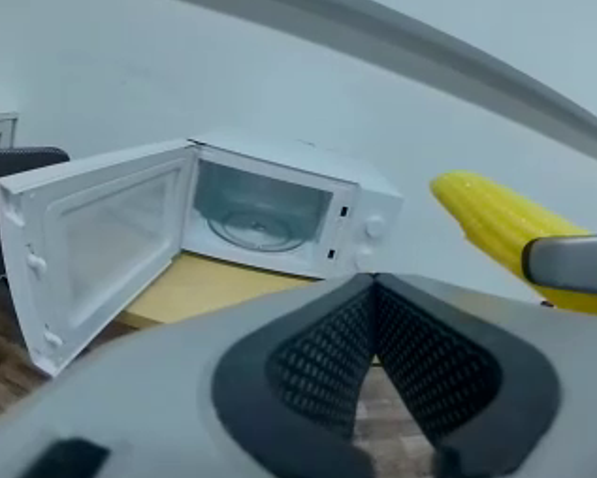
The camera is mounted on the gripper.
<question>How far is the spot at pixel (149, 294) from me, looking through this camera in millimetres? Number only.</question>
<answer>543</answer>
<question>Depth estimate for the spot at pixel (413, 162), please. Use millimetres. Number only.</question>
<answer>1000</answer>
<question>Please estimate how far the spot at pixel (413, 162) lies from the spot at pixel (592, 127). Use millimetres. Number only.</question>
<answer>1038</answer>
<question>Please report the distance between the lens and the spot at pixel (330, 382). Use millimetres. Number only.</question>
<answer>92</answer>
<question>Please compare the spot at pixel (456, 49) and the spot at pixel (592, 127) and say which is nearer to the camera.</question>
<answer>spot at pixel (456, 49)</answer>
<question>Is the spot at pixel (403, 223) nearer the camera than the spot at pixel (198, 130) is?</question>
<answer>no</answer>
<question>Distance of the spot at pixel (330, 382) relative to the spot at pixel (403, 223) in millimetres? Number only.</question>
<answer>1098</answer>
